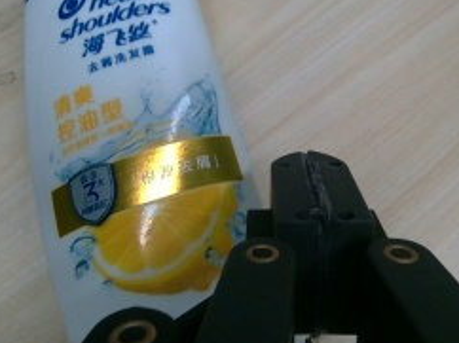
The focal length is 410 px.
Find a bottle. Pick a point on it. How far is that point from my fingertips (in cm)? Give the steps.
Where the fingertips would meet: pixel (304, 186), depth: about 11.4 cm
Bottle: pixel (145, 186), depth: about 10.2 cm
Forward = object depth - fingertip depth = 10.2 - 11.4 = -1.2 cm
Right of the fingertips: about -4.0 cm
Down from the fingertips: about -0.1 cm
Distance = sqrt(forward^2 + right^2 + down^2) = sqrt((-1.2)^2 + (-4.0)^2 + (-0.1)^2) = 4.2 cm
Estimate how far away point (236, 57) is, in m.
0.158
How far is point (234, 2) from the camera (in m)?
0.166
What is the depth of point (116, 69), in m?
0.112
